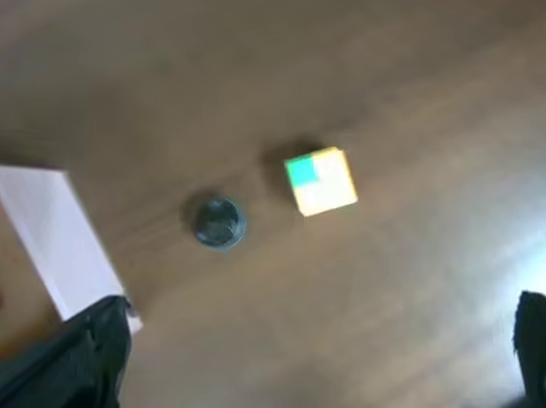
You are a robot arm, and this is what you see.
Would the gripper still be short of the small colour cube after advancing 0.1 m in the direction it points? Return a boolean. true
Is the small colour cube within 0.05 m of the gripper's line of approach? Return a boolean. false
